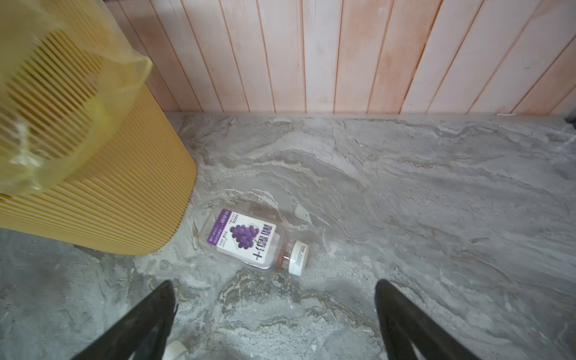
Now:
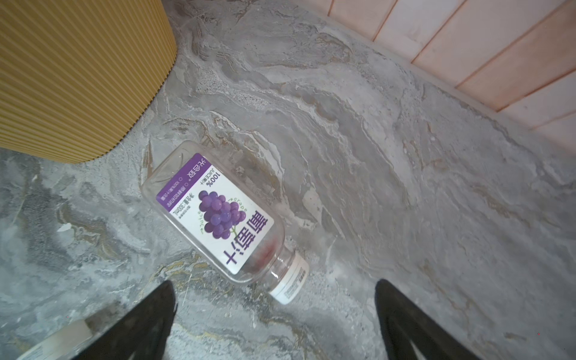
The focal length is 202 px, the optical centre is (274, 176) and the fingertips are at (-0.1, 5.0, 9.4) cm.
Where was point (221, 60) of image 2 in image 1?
[222, 161]
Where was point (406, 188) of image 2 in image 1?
[357, 179]
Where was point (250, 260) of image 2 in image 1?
[269, 251]
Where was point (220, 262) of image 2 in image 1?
[253, 261]
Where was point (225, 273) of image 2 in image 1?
[257, 267]
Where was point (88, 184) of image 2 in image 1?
[164, 260]
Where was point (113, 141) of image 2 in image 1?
[173, 228]
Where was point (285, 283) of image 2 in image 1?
[294, 257]
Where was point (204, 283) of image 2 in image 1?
[249, 291]
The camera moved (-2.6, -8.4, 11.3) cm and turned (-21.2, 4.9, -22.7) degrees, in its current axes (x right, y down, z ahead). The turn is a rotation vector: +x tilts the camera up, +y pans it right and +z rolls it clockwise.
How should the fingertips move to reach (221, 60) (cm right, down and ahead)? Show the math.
In image 1: (222, 161)
Lens distortion: small
Without the rotation = (222, 161) rotated by (21.2, -4.9, 22.7) degrees = (223, 54)
Disparity in y = 54 − 60 = -6 px, too small to triangulate
Estimated depth ≈ 25.5 cm
Right of the camera ≈ -6.7 cm
Down from the camera ≈ -13.8 cm
From the fingertips = (right, down, depth) − fingertips = (-6.7, -13.8, 25.5) − (-0.1, 5.0, 9.4) = (-6.6, -18.8, 16.1) cm
Between the fingers? no
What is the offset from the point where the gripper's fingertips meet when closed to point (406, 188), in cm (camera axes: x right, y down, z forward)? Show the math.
In image 1: (357, 179)
Lens distortion: small
Without the rotation = (357, 179) rotated by (21.2, -4.9, 22.7) degrees = (347, 134)
Disparity in x = 347 − 406 = -59 px
Pixels from centre = 347 − 274 = 73 px
Depth = (focal length × move right − pixels from centre × move ahead) ÷ disparity = (202 × (-2.6) − 73 × 11.3) ÷ (-59) = (-525.2 − 824.9) ÷ (-59) = -1350.1 ÷ (-59) = 22.9 cm
Right of the camera = (x − centre x) × depth ÷ focal length = (406 − 274) × 22.9 ÷ 202 = 15.0 cm
Down from the camera = (y − centre y) × depth ÷ focal length = (188 − 176) × 22.9 ÷ 202 = 1.4 cm
From the fingertips = (right, down, depth) − fingertips = (15.0, 1.4, 22.9) − (-0.1, 5.0, 9.4) = (15.1, -3.6, 13.5) cm
Between the fingers? no
